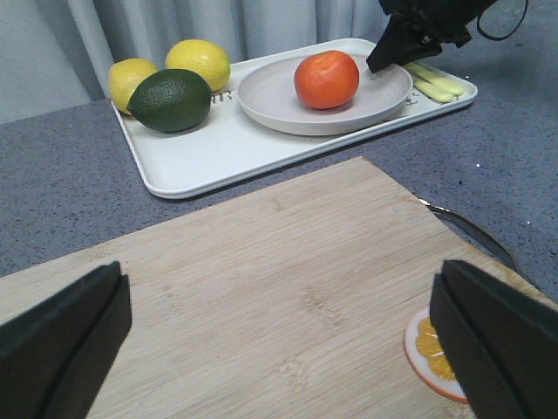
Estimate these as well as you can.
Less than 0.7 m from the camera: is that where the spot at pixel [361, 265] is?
Yes.

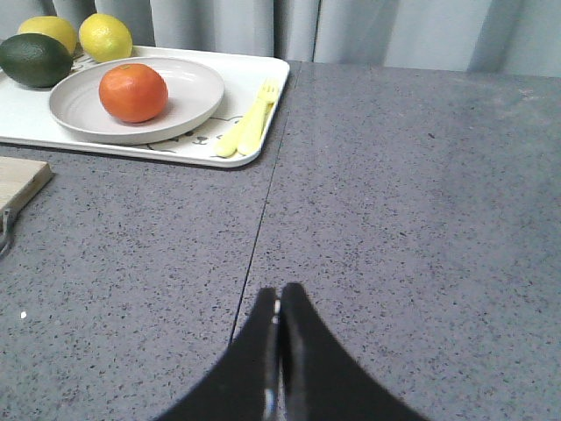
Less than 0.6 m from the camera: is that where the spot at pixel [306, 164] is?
Yes.

